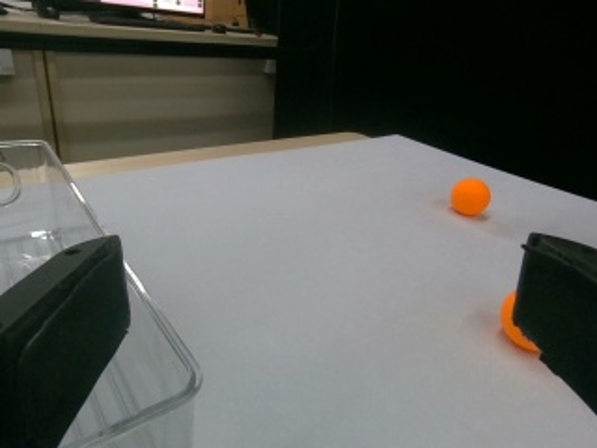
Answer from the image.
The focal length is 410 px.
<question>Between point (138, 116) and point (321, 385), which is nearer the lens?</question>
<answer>point (321, 385)</answer>
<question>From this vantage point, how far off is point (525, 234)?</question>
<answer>approx. 42.5 cm</answer>
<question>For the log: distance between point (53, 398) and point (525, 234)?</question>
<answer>approx. 45.3 cm</answer>
